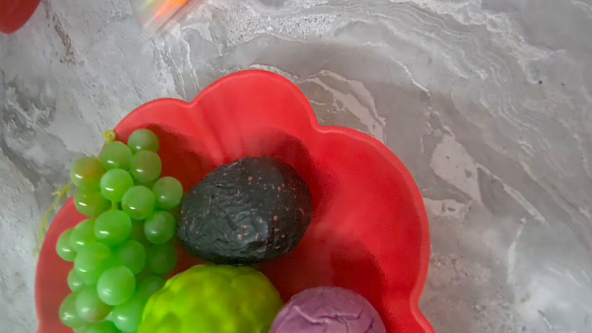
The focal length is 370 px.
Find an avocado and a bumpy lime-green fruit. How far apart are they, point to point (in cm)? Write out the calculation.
Avocado: pixel (248, 208), depth: about 18.5 cm
Bumpy lime-green fruit: pixel (214, 308), depth: about 17.2 cm
Difference across the image: about 4.3 cm
Depth difference = 18.5 - 17.2 = 1.3 cm
Straight-line distance = sqrt(difference across the image^2 + depth difference^2) = sqrt(4.3^2 + 1.3^2) = 4.5 cm
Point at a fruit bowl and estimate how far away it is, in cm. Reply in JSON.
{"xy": [362, 250], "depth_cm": 19.9}
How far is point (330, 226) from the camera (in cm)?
21.5
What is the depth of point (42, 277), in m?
0.247
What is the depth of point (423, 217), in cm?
15.6
